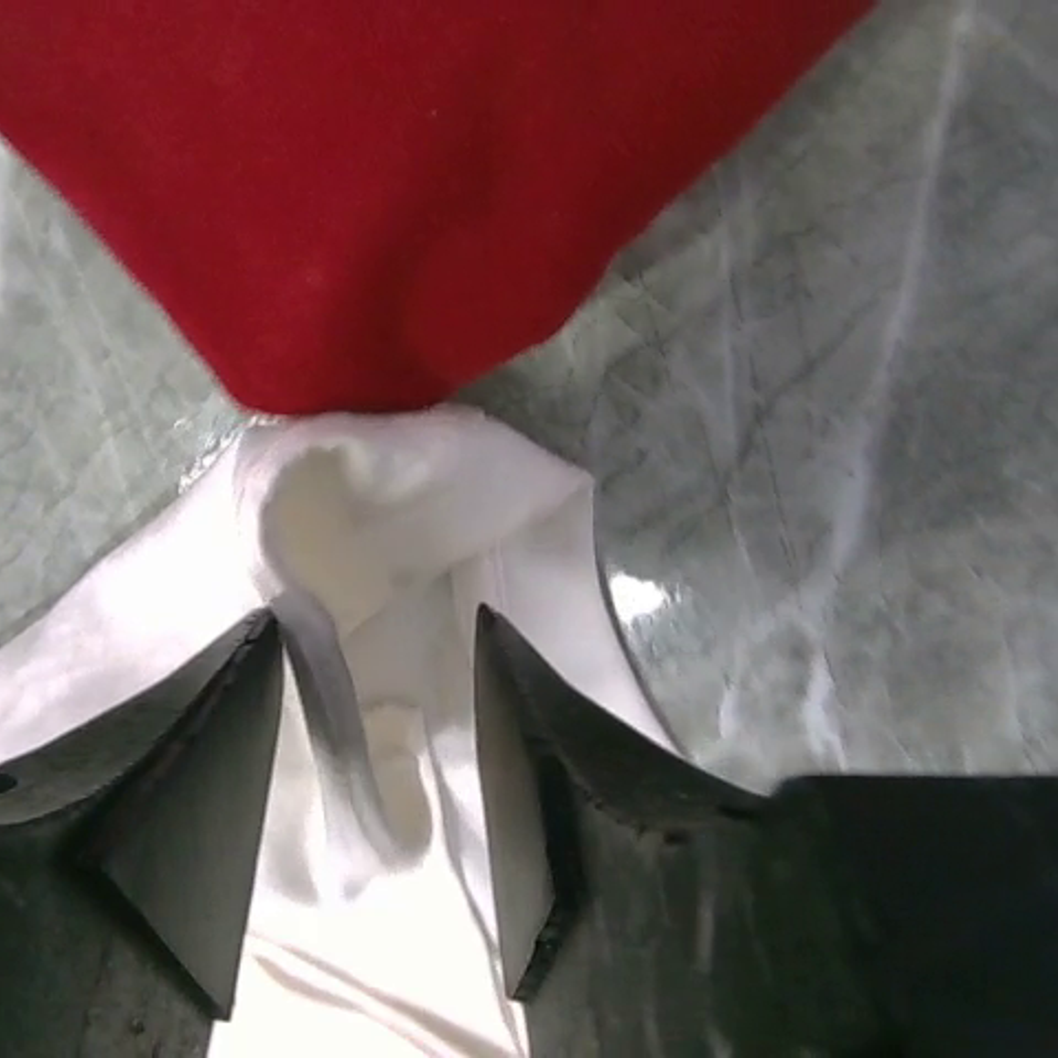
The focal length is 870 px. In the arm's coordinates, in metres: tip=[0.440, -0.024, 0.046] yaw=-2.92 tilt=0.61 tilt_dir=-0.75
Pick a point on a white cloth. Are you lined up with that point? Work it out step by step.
White cloth: pixel (375, 527)
Where the gripper would land if lowered vertically: (405, 597)
Gap right in the picture ≈ -0.004 m
Gap up in the picture ≈ 0.016 m
Picture right, in the arm's axes = (cos(yaw), sin(yaw)) = (cos(-2.92), sin(-2.92)) = (-0.976, -0.220)
Picture up, in the arm's axes = (-sin(yaw), cos(yaw)) = (0.220, -0.976)
Move = gap right × picture right + gap up × picture up = -0.004 × (-0.976, -0.220) + 0.016 × (0.220, -0.976) = (0.007, -0.015) m
Target = tip + move = (0.440, -0.024) + (0.007, -0.015) = (0.447, -0.039) m
Length of the move = √(0.007² + (-0.015)²) = 0.017 m
Lined up (within 0.02 m)? 0.017 < 0.02, so yes
